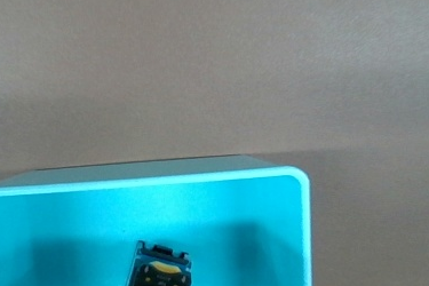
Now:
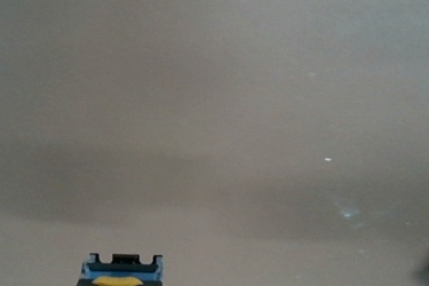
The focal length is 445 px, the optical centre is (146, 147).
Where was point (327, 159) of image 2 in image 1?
out of view
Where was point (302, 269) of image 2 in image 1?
out of view
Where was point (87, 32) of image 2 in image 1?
out of view
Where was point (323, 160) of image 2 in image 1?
out of view
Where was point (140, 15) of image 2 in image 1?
out of view
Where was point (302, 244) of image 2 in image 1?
out of view
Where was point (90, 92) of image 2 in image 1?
out of view
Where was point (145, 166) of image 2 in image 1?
out of view
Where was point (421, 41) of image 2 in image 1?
out of view
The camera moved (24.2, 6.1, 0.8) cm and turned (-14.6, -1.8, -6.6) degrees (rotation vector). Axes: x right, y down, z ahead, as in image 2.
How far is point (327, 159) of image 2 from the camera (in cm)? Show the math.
Same point in image 1: out of view, so can't triangulate
Depth by eye ≈ 24.8 cm
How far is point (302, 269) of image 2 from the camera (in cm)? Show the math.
Same point in image 1: out of view, so can't triangulate
Depth by eye ≈ 27.8 cm
